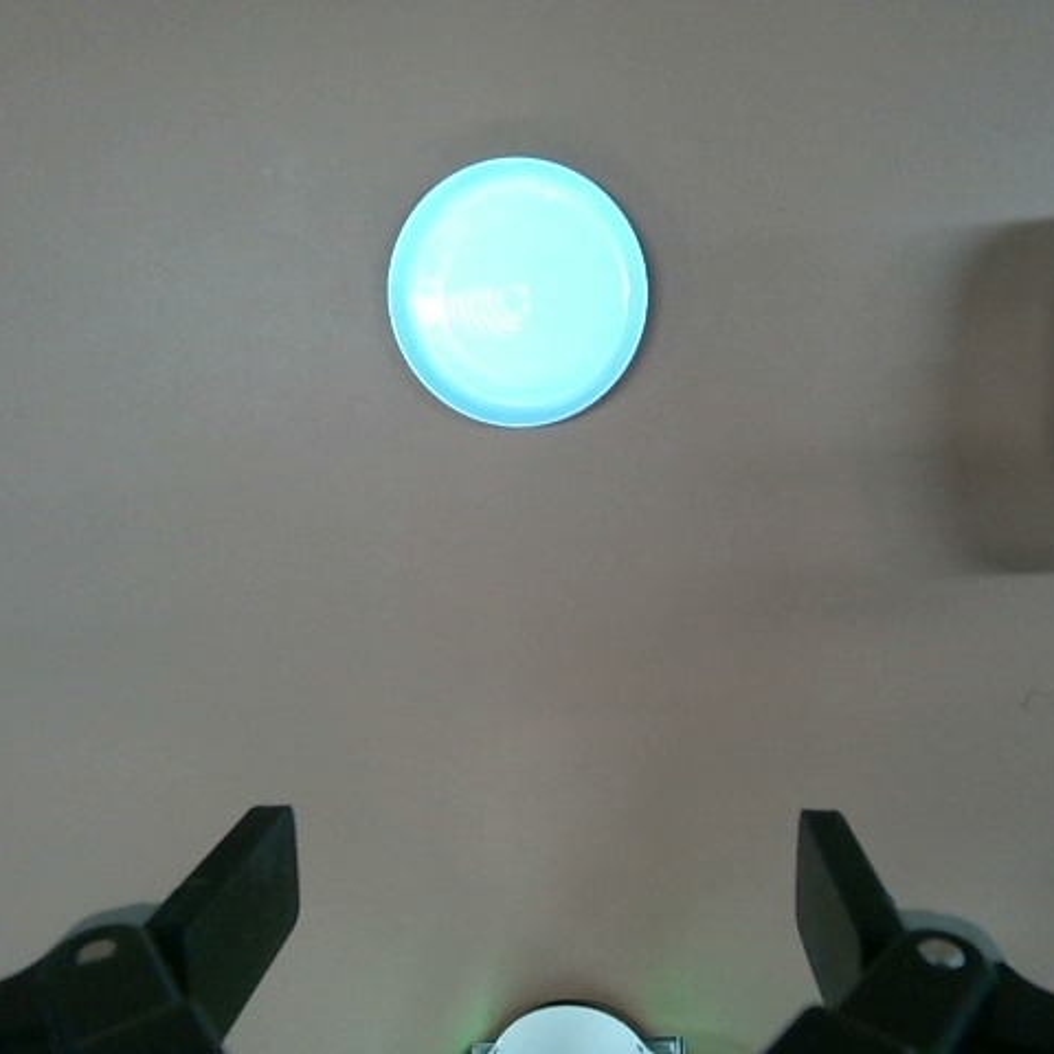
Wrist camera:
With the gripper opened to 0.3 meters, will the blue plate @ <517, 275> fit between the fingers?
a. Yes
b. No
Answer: a
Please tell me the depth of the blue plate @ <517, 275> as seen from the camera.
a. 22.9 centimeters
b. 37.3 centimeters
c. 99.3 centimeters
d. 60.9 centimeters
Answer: d
